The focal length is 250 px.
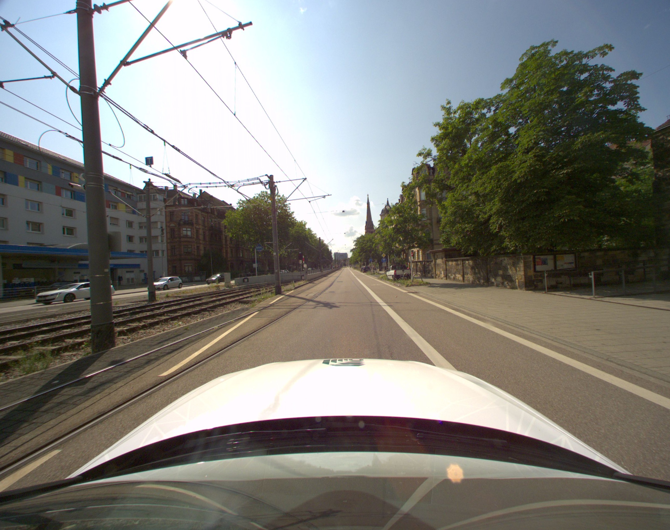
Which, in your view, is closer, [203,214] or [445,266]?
[445,266]

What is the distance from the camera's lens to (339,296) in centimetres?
1297

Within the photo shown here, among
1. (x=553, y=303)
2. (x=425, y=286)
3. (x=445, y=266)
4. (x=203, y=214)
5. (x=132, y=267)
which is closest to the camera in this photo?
(x=553, y=303)

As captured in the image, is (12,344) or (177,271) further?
(177,271)

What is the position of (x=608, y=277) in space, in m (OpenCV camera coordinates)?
(12.40, 0.62, 11.54)

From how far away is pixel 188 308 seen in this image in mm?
12235

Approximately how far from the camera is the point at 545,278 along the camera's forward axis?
38.3ft

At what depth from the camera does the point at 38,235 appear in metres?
33.9

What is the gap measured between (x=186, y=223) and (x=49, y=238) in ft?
62.8

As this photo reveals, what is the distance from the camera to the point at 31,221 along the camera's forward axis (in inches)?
1303

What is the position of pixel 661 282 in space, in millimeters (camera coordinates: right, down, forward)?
(12540, 750, 9770)

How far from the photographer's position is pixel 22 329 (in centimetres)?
851

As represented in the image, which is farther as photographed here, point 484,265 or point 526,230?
point 484,265

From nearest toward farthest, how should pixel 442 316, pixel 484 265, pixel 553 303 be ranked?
pixel 442 316 < pixel 553 303 < pixel 484 265

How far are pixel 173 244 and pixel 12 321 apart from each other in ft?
153

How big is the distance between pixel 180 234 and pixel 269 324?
53607mm

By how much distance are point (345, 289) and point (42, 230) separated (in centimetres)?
4516

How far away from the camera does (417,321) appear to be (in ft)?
22.2

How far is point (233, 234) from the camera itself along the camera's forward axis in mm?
58559

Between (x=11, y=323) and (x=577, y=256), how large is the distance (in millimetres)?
24034

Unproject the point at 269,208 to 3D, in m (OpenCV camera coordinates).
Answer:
(-4.49, -3.46, 16.07)

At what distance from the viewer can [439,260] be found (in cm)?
2249

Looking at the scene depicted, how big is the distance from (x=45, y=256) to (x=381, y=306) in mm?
38738
